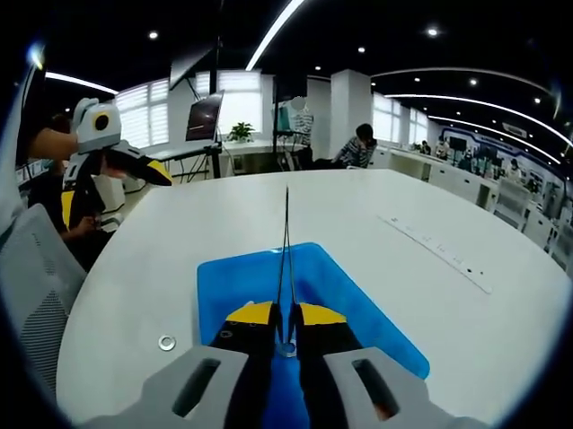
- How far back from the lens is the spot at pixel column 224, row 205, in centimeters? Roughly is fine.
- 42 cm.
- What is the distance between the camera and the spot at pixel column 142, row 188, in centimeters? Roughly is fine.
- 333 cm.
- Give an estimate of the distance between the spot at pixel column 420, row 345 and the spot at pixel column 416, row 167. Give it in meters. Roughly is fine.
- 3.76 m.
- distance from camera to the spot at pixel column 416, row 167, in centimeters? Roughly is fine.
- 290 cm.
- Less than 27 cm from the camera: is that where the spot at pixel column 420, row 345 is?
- Yes.
